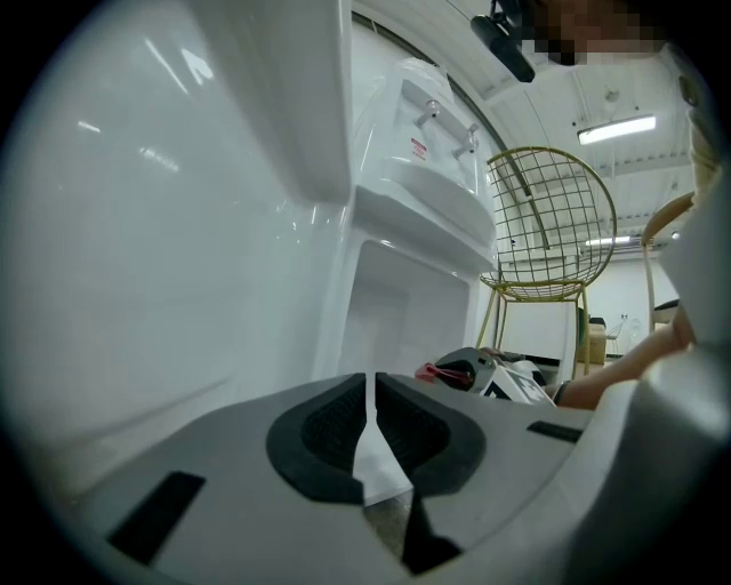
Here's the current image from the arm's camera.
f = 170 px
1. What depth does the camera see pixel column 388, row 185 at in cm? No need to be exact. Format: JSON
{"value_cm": 16}
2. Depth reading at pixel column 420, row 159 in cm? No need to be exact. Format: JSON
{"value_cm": 24}
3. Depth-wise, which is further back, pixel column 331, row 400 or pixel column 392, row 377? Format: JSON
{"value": "pixel column 392, row 377"}
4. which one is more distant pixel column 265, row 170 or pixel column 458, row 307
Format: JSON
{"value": "pixel column 458, row 307"}
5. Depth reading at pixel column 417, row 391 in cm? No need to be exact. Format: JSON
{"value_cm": 8}
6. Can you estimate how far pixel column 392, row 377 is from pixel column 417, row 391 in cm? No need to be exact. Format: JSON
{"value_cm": 2}
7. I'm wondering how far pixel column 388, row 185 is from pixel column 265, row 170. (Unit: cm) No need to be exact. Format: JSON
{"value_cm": 13}
